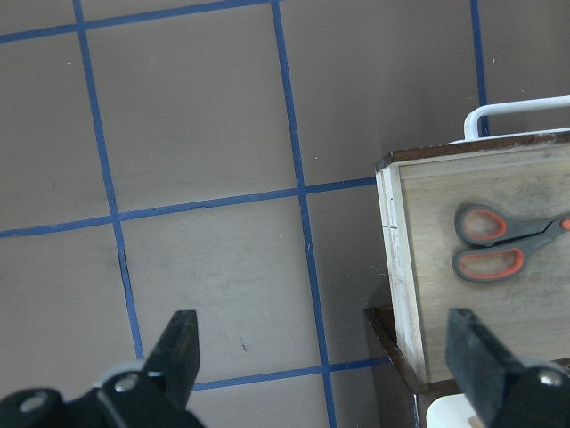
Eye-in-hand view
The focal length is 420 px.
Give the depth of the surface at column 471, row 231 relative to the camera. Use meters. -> 0.417 m
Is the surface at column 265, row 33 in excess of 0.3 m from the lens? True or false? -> true
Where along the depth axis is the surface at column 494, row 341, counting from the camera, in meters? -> 0.117 m
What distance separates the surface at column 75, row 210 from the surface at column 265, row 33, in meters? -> 0.326 m
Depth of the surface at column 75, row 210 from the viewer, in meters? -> 0.527 m
